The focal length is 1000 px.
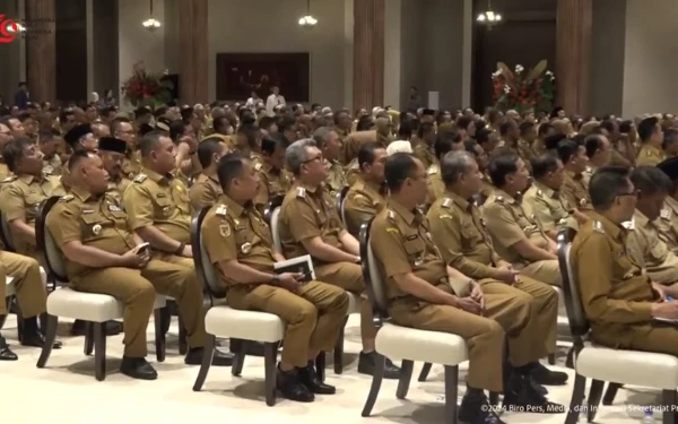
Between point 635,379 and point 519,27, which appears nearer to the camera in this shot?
point 635,379

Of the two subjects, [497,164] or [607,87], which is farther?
[607,87]

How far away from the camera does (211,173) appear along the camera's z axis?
712cm

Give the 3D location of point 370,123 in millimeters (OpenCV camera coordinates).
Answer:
(340, -965, 10992)

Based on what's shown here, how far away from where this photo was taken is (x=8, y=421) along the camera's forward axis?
5059 mm

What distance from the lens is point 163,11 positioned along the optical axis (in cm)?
2491

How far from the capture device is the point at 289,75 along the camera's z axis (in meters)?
24.1

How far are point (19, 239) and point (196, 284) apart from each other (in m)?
1.44

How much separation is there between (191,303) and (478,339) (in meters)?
2.12

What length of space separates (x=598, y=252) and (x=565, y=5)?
586 inches

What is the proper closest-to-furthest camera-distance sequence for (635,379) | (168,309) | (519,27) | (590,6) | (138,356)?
(635,379) < (138,356) < (168,309) < (590,6) < (519,27)

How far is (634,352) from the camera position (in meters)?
4.46

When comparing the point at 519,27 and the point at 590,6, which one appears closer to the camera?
the point at 590,6

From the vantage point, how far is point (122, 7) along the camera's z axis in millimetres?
24688

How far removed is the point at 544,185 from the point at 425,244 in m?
1.94

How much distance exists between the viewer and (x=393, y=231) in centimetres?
493

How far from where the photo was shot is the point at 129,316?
5812 millimetres

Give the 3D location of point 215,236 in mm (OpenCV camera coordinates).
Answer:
(-669, 134, 5434)

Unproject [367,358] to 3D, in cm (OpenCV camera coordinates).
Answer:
(17, 88, 605)

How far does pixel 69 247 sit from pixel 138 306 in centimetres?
52

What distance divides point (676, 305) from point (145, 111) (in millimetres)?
10020

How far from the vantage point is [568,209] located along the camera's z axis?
694 centimetres

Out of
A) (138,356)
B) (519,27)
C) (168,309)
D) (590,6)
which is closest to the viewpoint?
(138,356)
